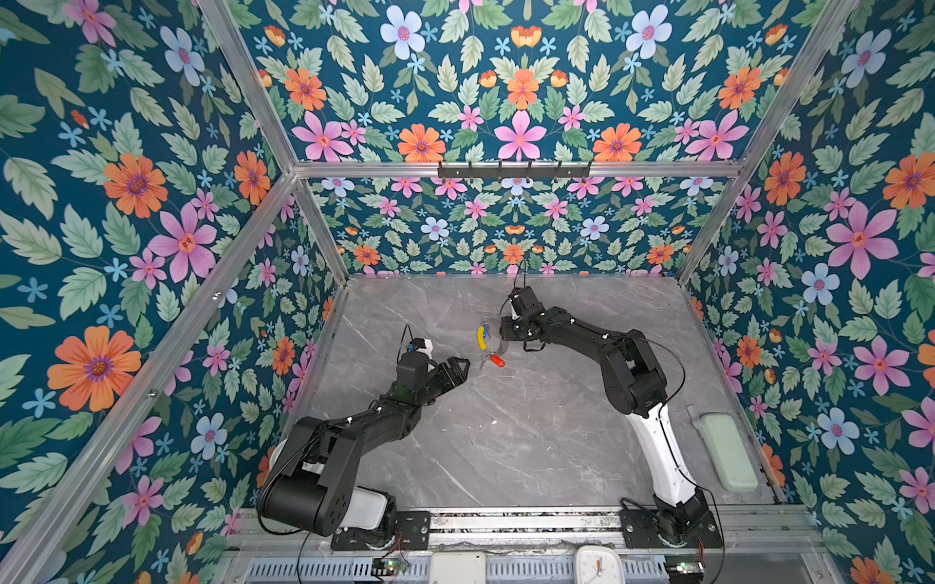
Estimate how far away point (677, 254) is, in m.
1.209
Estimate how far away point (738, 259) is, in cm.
100.0
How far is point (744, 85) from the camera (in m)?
0.809
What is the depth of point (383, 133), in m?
0.886
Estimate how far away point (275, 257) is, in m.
0.922
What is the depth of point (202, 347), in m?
0.704
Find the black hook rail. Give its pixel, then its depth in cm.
(530, 173), 93.4 cm
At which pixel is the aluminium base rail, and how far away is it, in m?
(449, 531), 0.767 m
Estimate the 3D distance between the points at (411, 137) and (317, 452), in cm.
75.1
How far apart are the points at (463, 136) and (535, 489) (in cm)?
86.9
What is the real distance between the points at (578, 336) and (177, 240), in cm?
75.7
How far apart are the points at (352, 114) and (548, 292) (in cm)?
75.6
